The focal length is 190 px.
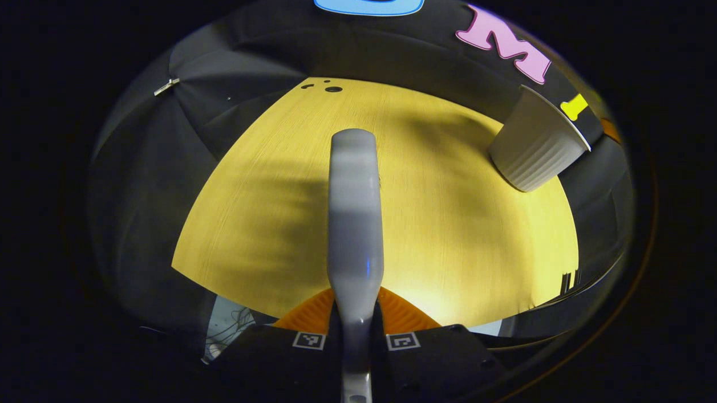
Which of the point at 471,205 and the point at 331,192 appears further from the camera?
the point at 471,205

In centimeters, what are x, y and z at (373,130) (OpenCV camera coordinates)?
(3.3, -17.3, 36.3)

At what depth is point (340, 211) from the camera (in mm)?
108

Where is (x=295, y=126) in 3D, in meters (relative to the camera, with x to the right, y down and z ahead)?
(-0.138, -0.187, 0.353)

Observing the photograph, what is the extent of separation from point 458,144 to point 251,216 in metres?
0.47

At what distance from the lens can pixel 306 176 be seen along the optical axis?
0.931ft

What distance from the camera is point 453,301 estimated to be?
0.20m

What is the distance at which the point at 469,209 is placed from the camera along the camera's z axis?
0.935ft

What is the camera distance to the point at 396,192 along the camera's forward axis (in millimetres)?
286

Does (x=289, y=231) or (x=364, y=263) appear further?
(x=289, y=231)

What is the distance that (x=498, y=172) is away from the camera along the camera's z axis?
1.140 feet

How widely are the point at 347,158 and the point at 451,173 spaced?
277mm

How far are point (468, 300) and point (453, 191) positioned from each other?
0.21 metres

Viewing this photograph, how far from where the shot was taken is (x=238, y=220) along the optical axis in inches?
9.16

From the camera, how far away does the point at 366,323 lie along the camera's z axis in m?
0.09

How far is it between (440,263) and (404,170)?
0.611ft

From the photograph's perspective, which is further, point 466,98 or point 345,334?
point 466,98
